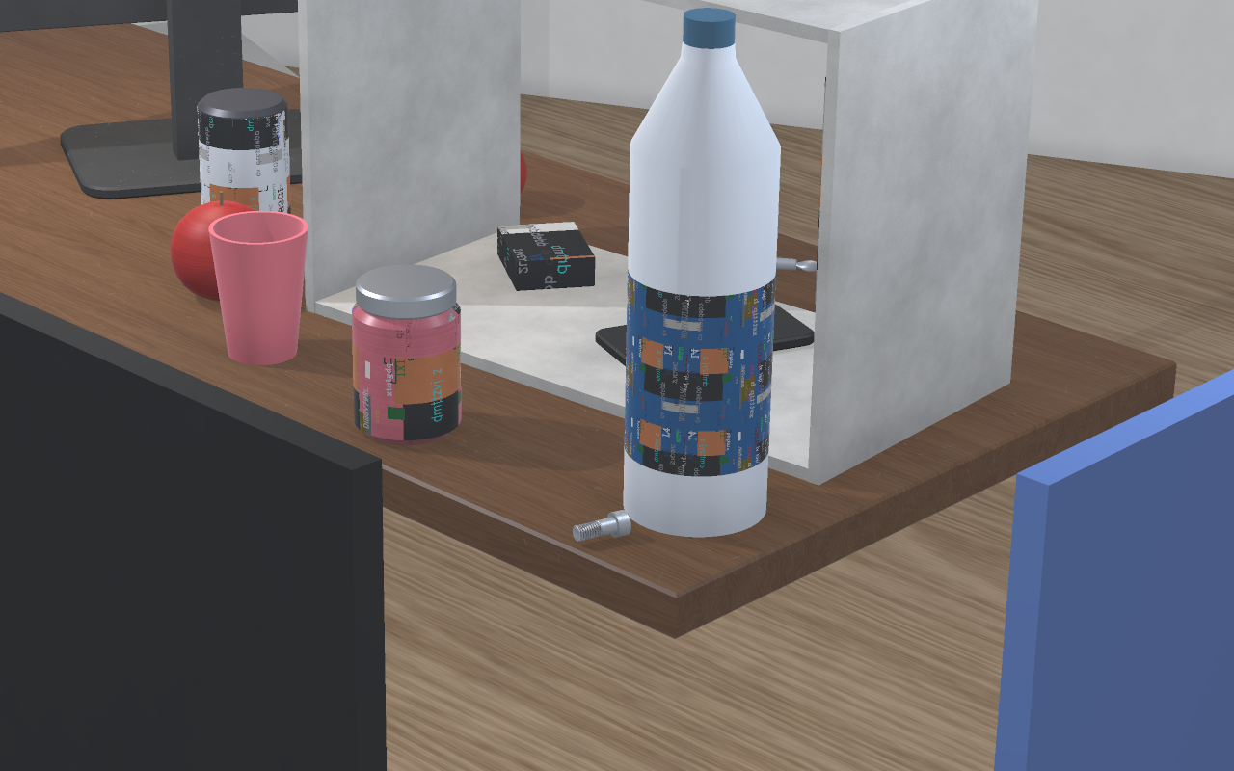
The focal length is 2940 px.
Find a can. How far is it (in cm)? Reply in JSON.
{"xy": [245, 148], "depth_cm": 213.4}
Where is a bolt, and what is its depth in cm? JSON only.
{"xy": [604, 526], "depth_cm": 175.3}
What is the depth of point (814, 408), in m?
1.82
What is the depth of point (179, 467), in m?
1.56
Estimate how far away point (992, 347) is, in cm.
196.4
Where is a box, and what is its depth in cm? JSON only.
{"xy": [546, 255], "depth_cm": 211.8}
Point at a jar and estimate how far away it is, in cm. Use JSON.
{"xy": [406, 355], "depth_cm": 185.2}
